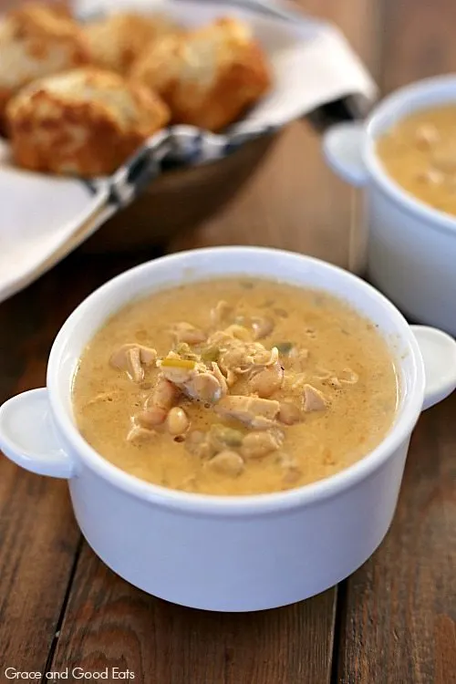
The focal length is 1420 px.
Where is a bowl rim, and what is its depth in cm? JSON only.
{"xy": [235, 501], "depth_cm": 43.3}
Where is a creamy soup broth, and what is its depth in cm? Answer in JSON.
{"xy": [234, 388], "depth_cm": 48.5}
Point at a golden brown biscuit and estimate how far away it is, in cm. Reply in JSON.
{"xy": [81, 121], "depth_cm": 60.4}
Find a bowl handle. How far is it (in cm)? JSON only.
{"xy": [347, 151], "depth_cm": 62.3}
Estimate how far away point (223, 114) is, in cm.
65.5
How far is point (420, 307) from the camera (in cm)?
58.6
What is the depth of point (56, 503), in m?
0.529
